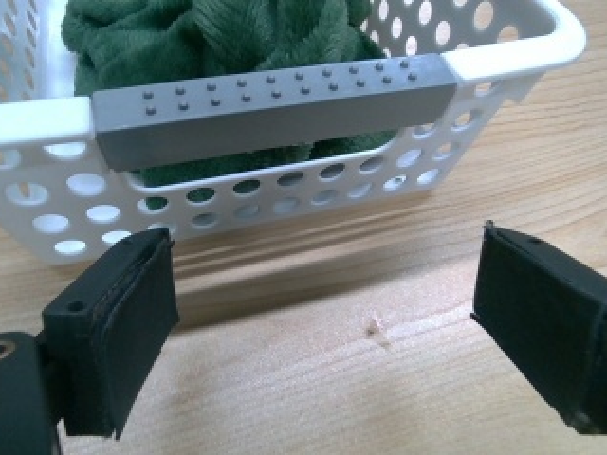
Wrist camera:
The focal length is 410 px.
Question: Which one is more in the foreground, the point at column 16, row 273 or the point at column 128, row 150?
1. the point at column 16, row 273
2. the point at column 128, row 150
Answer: 2.

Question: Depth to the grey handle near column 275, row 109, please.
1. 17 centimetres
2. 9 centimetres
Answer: 2.

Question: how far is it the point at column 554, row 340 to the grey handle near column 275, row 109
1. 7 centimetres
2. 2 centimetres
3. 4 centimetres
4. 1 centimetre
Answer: 1.

